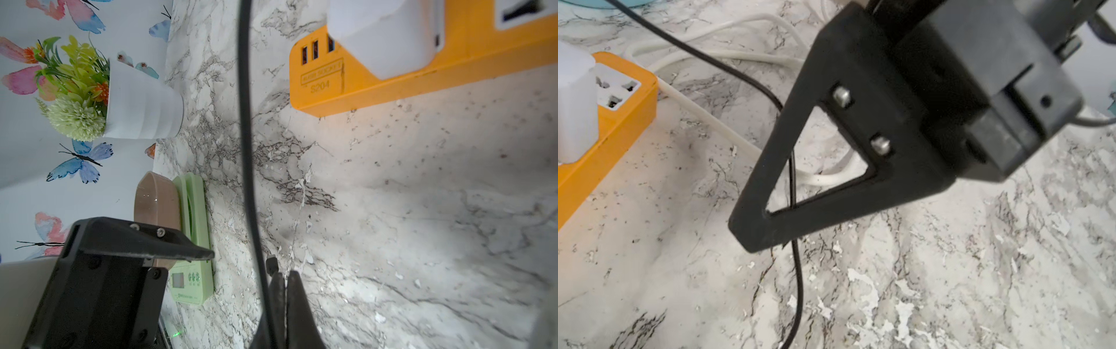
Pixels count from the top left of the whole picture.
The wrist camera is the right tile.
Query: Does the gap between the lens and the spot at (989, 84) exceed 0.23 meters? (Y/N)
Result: N
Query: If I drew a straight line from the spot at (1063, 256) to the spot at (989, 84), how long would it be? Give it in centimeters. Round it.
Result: 30 centimeters
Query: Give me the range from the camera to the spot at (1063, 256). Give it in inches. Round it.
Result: Its depth is about 13 inches.
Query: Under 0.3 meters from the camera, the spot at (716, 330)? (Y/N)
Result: Y
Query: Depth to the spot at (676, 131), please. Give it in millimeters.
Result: About 259 millimeters from the camera.
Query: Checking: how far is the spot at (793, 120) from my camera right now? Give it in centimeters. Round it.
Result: 11 centimeters from the camera.
